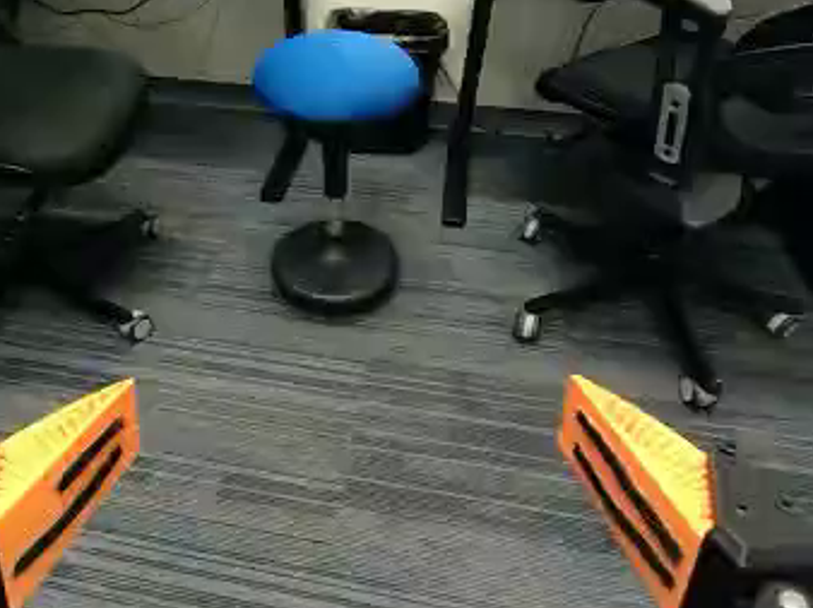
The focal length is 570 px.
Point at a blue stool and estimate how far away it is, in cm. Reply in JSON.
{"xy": [330, 82], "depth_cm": 103.0}
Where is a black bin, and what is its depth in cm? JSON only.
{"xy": [422, 34], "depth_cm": 180.1}
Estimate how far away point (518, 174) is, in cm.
185.9
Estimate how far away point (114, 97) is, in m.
1.088
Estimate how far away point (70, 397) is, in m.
1.208
